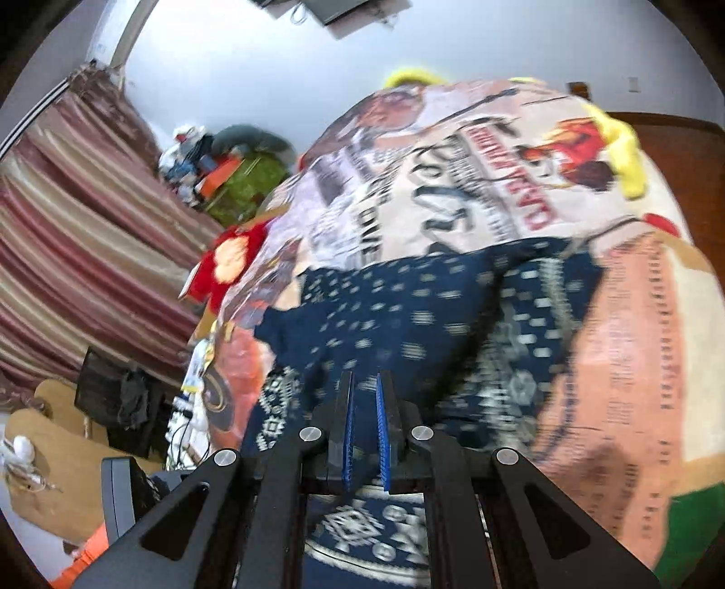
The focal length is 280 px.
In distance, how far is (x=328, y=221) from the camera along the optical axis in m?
0.511

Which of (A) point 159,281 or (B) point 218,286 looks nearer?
(B) point 218,286

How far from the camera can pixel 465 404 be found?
0.668 ft

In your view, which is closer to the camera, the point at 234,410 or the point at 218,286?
the point at 234,410

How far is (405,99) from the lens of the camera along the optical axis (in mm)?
574

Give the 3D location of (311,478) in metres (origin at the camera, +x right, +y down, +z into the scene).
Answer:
(-0.015, 0.047, 0.064)

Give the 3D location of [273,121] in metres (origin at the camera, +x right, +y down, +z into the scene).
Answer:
(-0.574, -1.149, 1.399)

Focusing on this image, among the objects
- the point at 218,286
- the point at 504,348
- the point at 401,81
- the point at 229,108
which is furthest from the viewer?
the point at 229,108

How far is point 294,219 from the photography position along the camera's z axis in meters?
0.651

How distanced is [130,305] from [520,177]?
6.323 ft

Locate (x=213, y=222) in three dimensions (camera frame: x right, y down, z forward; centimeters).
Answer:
(-107.2, -57.6, 168.8)

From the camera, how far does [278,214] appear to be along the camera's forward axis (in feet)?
2.985

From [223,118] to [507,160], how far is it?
1.881m

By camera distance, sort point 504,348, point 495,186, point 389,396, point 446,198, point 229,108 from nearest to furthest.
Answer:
1. point 389,396
2. point 504,348
3. point 495,186
4. point 446,198
5. point 229,108

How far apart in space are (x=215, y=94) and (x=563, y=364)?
2.052 metres

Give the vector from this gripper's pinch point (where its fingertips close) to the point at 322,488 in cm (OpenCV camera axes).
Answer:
(-1.3, 1.4, -6.6)

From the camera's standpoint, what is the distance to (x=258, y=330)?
0.476m

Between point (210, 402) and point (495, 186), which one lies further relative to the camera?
point (210, 402)

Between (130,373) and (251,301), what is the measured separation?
1.211 metres

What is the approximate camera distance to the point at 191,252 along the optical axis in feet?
5.386

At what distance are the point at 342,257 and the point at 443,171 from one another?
0.739ft

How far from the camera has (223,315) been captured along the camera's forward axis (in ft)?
1.766

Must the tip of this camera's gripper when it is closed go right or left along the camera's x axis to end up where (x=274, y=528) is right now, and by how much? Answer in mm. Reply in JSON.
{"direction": "left", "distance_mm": 20}

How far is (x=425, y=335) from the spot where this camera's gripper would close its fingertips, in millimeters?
118

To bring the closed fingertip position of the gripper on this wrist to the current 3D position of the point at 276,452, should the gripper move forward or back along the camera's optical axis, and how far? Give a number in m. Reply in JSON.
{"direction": "back", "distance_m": 0.062}

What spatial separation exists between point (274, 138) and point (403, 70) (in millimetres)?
900

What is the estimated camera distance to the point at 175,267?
5.058ft
